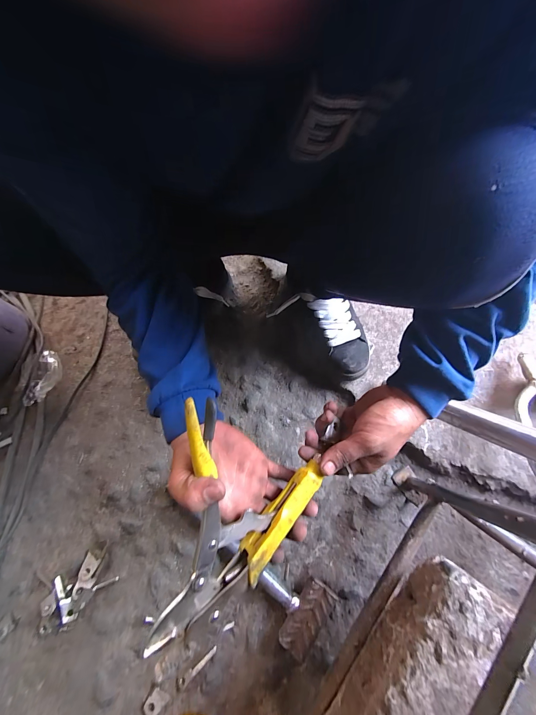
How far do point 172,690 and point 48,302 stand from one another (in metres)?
0.767

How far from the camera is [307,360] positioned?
1.958ft

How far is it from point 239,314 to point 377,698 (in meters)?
0.588

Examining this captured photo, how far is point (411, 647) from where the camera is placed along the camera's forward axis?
0.282 metres

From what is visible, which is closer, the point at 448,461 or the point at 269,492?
the point at 269,492

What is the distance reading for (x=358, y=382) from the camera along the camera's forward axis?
559 mm

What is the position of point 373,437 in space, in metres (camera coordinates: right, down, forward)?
(0.101, 0.078, 0.276)

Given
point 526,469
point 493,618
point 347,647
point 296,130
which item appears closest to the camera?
point 296,130

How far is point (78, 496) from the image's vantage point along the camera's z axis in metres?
0.528

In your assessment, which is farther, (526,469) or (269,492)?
(526,469)

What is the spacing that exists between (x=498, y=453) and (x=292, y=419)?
1.182 ft

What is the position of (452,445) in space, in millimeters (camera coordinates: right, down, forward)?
(328, 156, 507)

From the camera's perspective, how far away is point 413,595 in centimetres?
34.0

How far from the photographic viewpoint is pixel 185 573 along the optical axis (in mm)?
484

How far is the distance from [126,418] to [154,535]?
222mm

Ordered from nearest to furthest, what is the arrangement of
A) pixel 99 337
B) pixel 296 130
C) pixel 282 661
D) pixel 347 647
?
1. pixel 296 130
2. pixel 347 647
3. pixel 282 661
4. pixel 99 337

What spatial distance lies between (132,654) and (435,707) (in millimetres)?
433

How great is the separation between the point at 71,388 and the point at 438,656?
695 millimetres

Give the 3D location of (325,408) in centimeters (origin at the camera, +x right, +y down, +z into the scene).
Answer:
(6.6, 5.8, 32.6)

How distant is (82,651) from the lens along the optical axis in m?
0.440

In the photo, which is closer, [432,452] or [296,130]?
[296,130]

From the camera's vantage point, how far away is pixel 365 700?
286 mm

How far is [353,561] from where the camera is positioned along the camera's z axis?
0.475m
